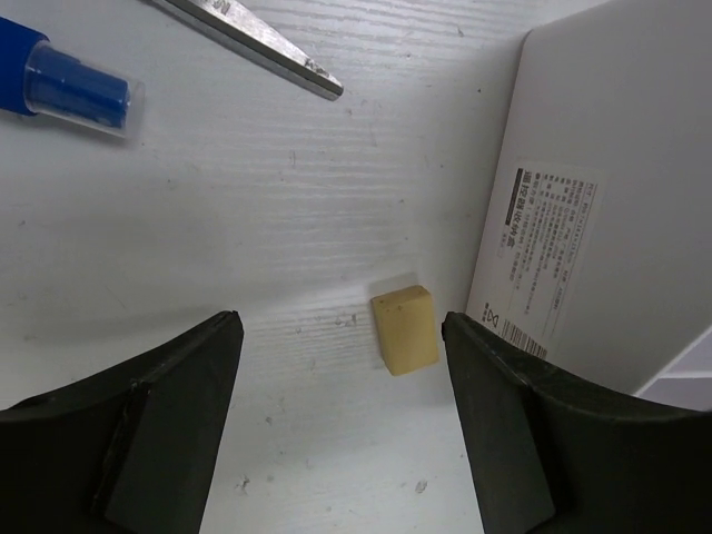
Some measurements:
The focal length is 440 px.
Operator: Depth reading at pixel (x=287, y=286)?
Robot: 16.9 centimeters
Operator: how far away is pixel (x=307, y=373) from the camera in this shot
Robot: 18.4 centimeters
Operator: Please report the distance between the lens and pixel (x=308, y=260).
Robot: 16.8 centimeters
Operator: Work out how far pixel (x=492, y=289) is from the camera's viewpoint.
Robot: 17.4 centimeters
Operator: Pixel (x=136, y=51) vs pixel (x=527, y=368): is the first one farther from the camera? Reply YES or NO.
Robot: YES
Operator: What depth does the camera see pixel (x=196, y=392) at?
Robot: 11.0 centimeters
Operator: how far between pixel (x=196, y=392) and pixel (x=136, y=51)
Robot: 10.4 centimeters
